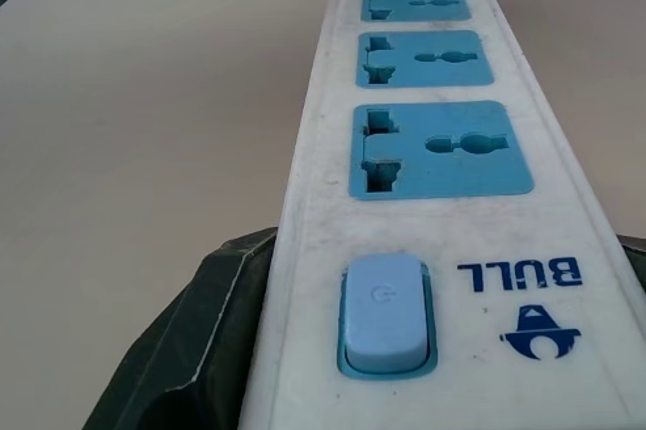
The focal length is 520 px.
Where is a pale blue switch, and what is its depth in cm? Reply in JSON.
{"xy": [385, 320], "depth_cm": 6.7}
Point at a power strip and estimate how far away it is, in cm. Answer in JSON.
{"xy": [447, 239], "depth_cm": 8.1}
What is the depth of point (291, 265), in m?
0.08
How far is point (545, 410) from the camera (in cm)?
6.1
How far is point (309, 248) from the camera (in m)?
0.08
